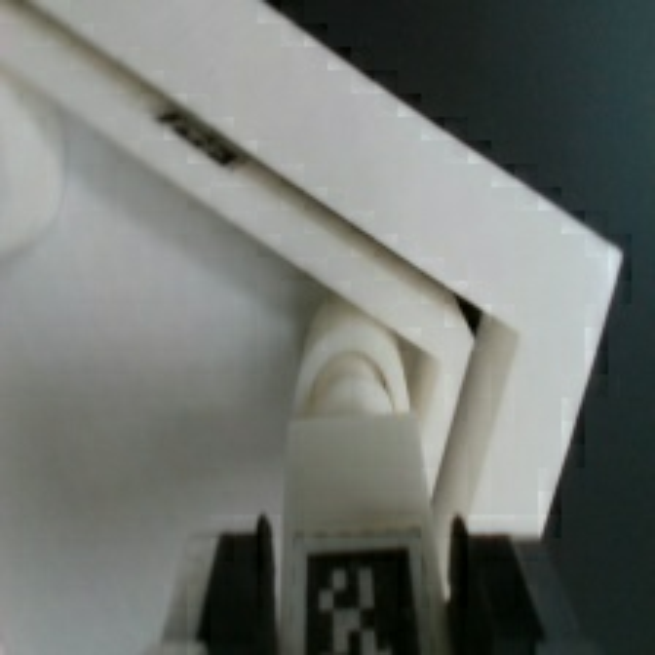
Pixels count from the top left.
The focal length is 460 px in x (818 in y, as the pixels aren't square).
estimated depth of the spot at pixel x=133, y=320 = 15.0 cm
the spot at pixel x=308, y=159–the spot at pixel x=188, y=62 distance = 3.1 cm
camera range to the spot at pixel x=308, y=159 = 11.3 cm
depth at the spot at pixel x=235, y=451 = 15.5 cm
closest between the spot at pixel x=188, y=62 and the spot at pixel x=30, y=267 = the spot at pixel x=188, y=62
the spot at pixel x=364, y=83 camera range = 11.0 cm
